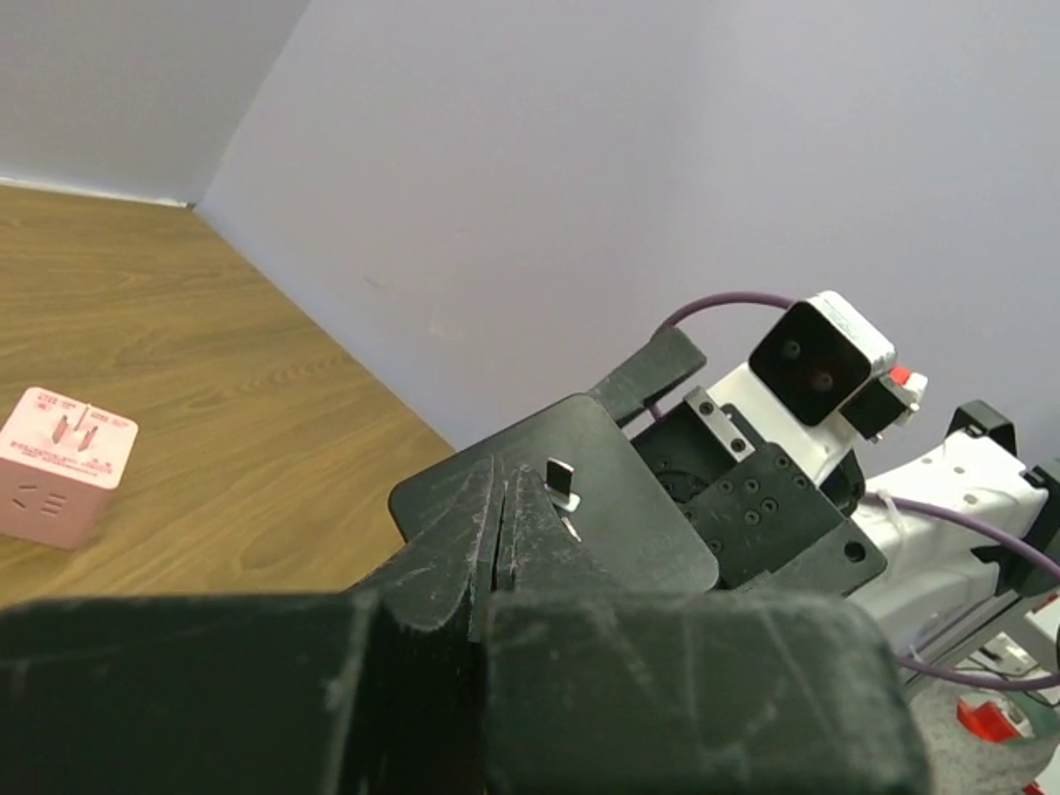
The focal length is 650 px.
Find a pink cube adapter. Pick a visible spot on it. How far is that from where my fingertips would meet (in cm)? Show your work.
Where the fingertips would meet: pixel (509, 477), depth ≈ 14.9 cm
Pink cube adapter: pixel (63, 448), depth ≈ 35.1 cm
Forward = object depth - fingertip depth = 35.1 - 14.9 = 20.2 cm
Right of the fingertips ≈ -25.2 cm
Down from the fingertips ≈ 0.6 cm
Straight-line distance = √(forward² + right² + down²) = √(20.2² + (-25.2)² + 0.6²) = 32.3 cm
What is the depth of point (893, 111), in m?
0.64
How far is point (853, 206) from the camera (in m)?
0.67
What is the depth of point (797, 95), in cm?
65.9
